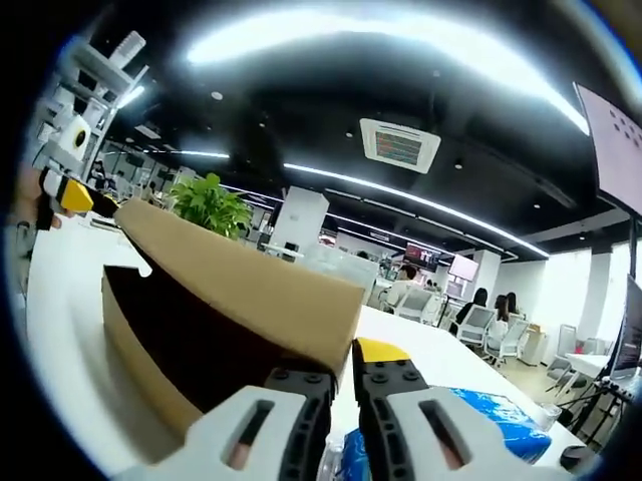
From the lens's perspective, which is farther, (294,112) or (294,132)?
(294,132)

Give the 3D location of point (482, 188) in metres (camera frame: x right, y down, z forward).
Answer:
(2.361, -0.917, 2.806)

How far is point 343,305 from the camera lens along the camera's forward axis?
3.70 inches

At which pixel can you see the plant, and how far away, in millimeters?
(210, 205), 638 millimeters

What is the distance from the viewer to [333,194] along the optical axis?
4900 mm

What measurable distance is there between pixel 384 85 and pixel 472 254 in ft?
16.187

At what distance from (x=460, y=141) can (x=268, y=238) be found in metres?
4.542

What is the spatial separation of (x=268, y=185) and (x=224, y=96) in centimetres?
275.0

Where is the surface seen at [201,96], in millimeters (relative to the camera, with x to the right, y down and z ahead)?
(-2193, -2365, 2193)

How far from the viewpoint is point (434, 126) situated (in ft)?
6.684

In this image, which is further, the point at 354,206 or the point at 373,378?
the point at 354,206

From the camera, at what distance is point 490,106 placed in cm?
136.5

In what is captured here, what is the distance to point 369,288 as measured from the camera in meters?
1.178

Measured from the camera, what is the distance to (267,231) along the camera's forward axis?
5037 mm

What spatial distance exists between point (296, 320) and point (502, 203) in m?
4.118

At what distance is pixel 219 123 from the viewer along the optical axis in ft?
9.838

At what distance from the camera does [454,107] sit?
1.631 m

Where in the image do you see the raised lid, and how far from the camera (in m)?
(241,280), 0.098 m

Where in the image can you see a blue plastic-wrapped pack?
[520, 435]

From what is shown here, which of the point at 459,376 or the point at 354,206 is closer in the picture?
the point at 459,376
